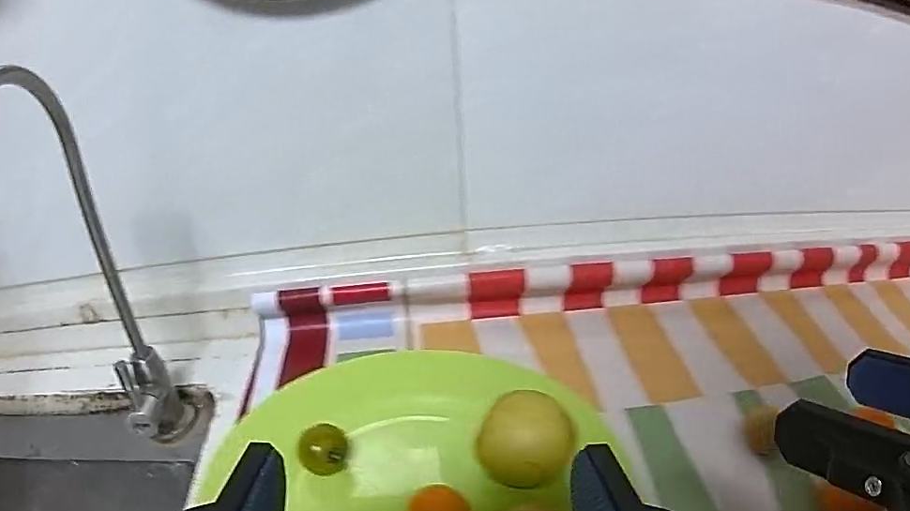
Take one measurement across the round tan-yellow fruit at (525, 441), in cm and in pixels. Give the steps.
Actual size: about 4.9 cm
Edge pixels: (514, 487), (538, 391)
Size in the image = sqrt((538 - 514)^2 + (487 - 391)^2) = 99 px
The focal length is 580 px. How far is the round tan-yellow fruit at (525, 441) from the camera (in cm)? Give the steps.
Distance = focal length * actual size / size in the image = 580 * 4.9 / 99 = 28.7 cm
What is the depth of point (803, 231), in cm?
42.1
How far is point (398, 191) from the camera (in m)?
0.393
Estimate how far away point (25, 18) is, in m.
0.292
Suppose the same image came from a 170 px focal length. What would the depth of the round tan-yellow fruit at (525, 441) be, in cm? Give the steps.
Distance = focal length * actual size / size in the image = 170 * 4.9 / 99 = 8.4 cm
